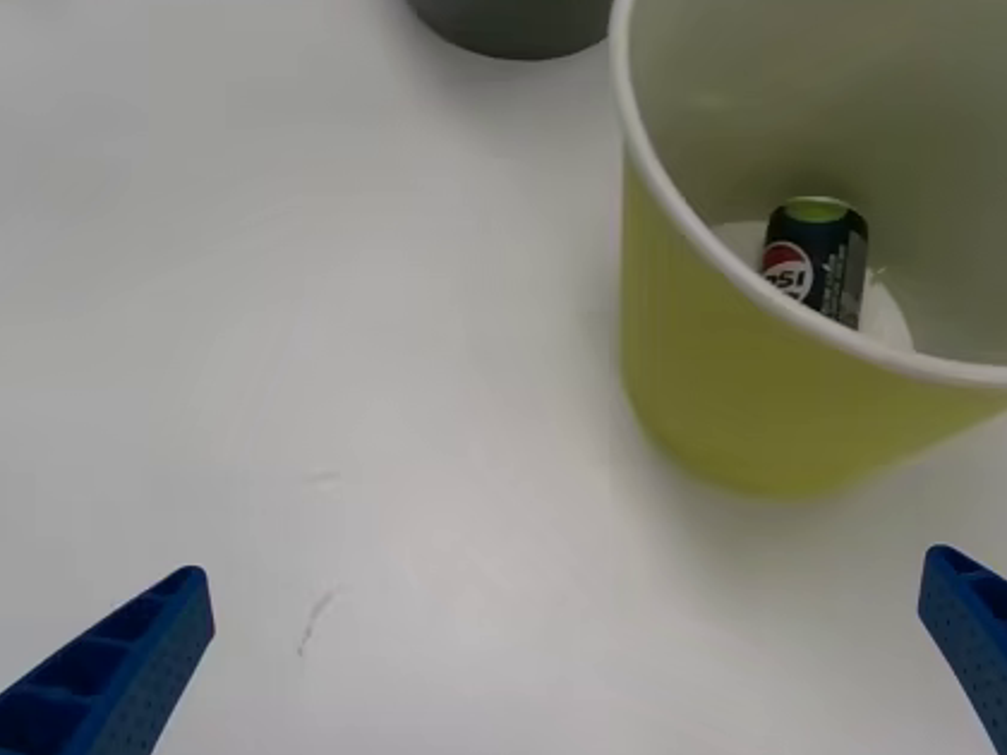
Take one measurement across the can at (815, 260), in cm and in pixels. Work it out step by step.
Physical span ≈ 5.1 cm
Opposite edges: (760, 253), (867, 267)
Span in the image = √((867 - 760)² + (267 - 253)²) = 108 px
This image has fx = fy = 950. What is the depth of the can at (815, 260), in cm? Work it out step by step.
Distance = focal length · physical span / span in the image = 950 · 5.1 / 108 = 44.9 cm
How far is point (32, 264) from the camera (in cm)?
49.0
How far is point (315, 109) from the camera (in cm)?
54.2
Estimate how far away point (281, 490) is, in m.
0.45
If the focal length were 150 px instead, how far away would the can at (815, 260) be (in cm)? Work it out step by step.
Distance = focal length · physical span / span in the image = 150 · 5.1 / 108 = 7.1 cm
